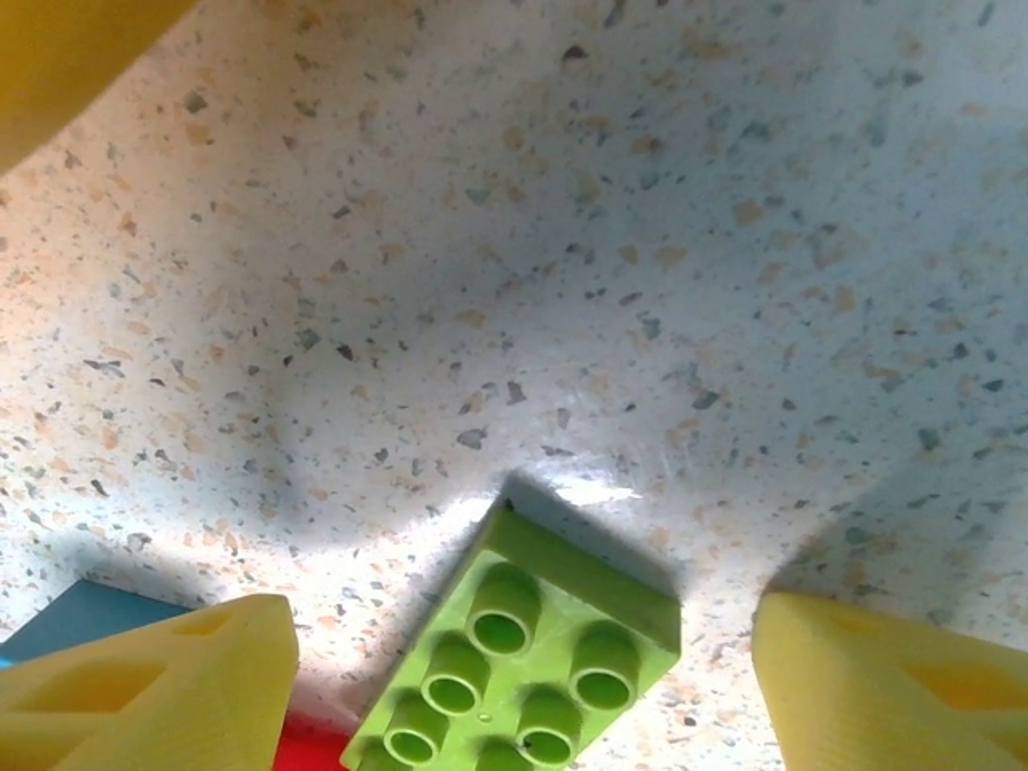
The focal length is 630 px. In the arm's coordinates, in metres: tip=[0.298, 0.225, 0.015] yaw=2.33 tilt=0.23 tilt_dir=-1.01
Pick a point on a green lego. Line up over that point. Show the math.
Green lego: at (543, 641)
Where the gripper would land: (525, 625)
Gap right in the image ≈ 0.004 m
Gap up in the image ≈ 0.001 m
Image right, in the arm's axes = (cos(yaw), sin(yaw)) = (cos(2.33), sin(2.33)) = (-0.688, 0.725)
Image up, in the arm's axes = (-sin(yaw), cos(yaw)) = (-0.725, -0.688)
Move = gap right * image right + gap up * image up = 0.004 * (-0.688, 0.725) + 0.001 * (-0.725, -0.688) = (-0.003, 0.002) m
Goal = tip + move = (0.298, 0.225) + (-0.003, 0.002) = (0.295, 0.227) m
Distance to move = sqrt((-0.003)^2 + 0.002^2) = 0.004 m
Lined up to begin with (within 0.02 m)? 0.004 < 0.02, so yes
